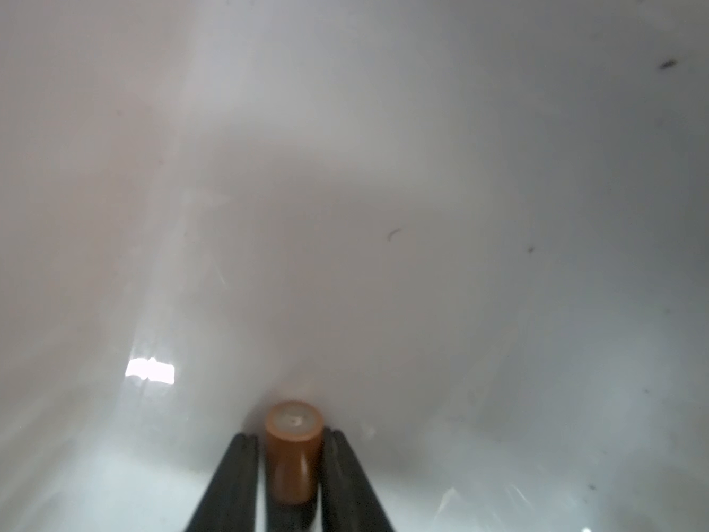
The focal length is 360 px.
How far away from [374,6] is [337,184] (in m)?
0.035

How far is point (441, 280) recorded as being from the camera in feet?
0.299

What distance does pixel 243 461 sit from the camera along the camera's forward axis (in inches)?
3.16

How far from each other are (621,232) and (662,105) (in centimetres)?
2.6

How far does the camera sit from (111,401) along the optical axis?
0.085 metres

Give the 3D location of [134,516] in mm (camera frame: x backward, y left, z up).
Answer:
(-93, 62, -65)

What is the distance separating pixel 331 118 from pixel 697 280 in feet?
0.311

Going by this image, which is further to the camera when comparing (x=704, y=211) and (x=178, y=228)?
(x=704, y=211)

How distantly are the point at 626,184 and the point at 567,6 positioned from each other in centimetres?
3.9

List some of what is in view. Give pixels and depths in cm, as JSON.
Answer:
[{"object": "orange battery", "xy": [292, 420], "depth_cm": 8.6}]

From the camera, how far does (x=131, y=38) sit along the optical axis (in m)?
0.065

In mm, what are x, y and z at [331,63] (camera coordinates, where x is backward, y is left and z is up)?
(-74, 5, 40)

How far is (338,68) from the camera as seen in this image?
7.5 centimetres

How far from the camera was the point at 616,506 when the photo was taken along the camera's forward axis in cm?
11.6

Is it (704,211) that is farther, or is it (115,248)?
(704,211)

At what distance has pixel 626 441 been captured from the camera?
0.110 metres

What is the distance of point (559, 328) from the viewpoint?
0.099 metres
